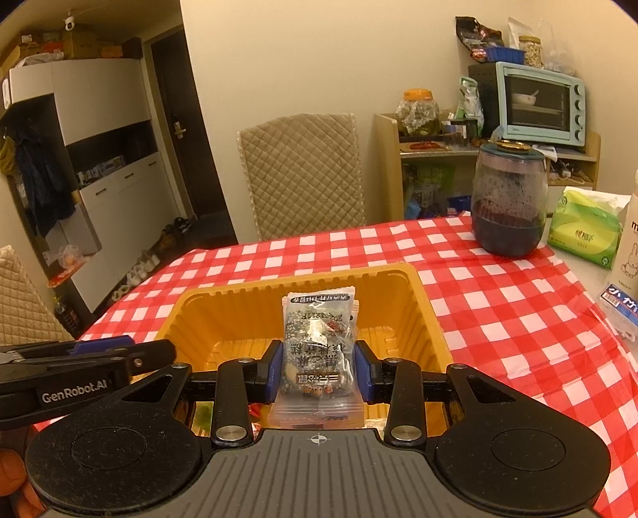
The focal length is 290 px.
(1) Which one is more in the foreground, pixel column 459, row 393 or pixel column 143, row 173?
Solution: pixel column 459, row 393
(2) Depth of pixel column 349, row 117 from the viewer in millimeters?
Solution: 954
(3) what is distance of pixel column 178, row 63 to the camera
I need it in millimeters.
Solution: 2218
(4) What's the spatial distance between pixel column 459, row 393 and pixel column 143, row 173 in millimeters?
Solution: 2995
